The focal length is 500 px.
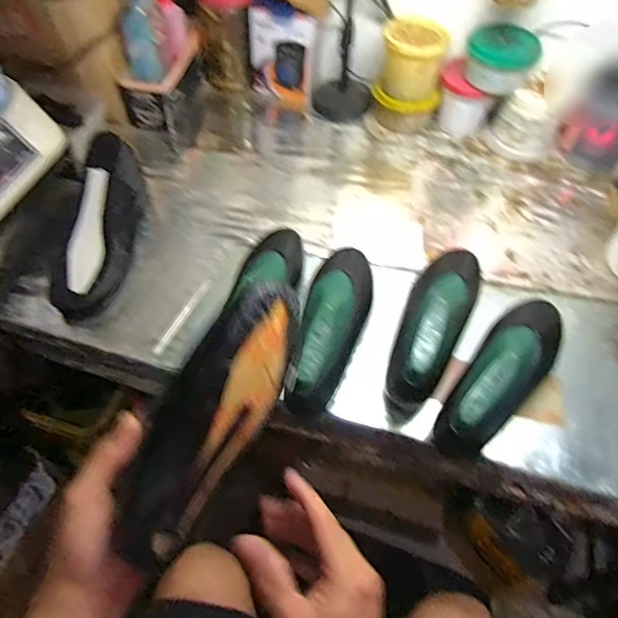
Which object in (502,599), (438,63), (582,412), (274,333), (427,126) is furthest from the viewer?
(502,599)

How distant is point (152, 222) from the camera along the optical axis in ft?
2.43

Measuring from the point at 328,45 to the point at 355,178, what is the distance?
0.28 m

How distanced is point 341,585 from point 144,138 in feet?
2.61

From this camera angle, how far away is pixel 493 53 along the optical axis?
754 millimetres

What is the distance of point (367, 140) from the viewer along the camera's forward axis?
0.88 metres

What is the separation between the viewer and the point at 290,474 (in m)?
0.40

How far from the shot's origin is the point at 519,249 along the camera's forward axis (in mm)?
726

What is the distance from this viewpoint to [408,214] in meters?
0.78

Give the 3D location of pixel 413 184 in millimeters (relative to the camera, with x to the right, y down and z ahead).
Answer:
(171, -203, 812)

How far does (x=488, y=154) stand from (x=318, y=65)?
36.6 cm

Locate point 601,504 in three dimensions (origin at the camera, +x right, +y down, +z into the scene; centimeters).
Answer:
(32.2, 21.5, 54.5)

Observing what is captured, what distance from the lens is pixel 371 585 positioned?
365 mm

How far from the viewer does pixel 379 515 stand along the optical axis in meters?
1.06

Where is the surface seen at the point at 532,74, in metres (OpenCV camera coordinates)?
(0.375, -0.395, 0.833)

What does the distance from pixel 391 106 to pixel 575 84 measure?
28.5 cm

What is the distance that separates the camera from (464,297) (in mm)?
596

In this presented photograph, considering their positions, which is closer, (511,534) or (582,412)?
(582,412)

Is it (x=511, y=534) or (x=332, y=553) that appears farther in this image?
(x=511, y=534)

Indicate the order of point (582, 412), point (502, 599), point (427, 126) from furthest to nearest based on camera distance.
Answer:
point (502, 599) > point (427, 126) > point (582, 412)

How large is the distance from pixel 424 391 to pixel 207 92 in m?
0.69

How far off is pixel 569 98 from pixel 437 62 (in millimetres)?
220
